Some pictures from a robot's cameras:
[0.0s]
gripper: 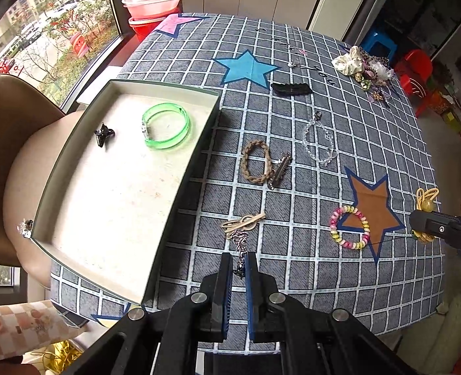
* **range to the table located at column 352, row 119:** 0.33 meters
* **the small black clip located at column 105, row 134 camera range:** 0.26 meters
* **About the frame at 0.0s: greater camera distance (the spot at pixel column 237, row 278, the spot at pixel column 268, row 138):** The spot at pixel column 268, row 138
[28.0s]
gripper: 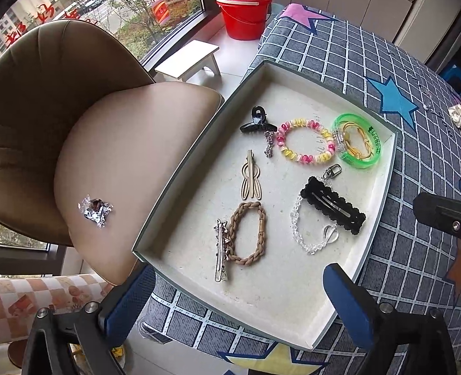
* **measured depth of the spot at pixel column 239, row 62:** 1.06 meters
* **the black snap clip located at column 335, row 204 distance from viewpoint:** 0.20 meters
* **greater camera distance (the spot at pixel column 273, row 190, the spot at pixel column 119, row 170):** The spot at pixel column 119, row 170
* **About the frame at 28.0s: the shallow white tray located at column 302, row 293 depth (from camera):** 0.19 meters
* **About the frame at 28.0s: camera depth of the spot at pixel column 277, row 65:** 0.24 meters
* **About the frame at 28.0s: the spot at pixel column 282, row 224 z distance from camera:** 0.21 meters
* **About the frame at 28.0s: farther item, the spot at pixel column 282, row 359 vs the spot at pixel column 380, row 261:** The spot at pixel column 380, row 261
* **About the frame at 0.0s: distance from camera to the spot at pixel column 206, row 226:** 0.24 meters
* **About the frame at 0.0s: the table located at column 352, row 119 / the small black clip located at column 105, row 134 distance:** 0.43 meters
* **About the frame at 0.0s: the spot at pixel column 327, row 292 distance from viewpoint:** 0.22 meters
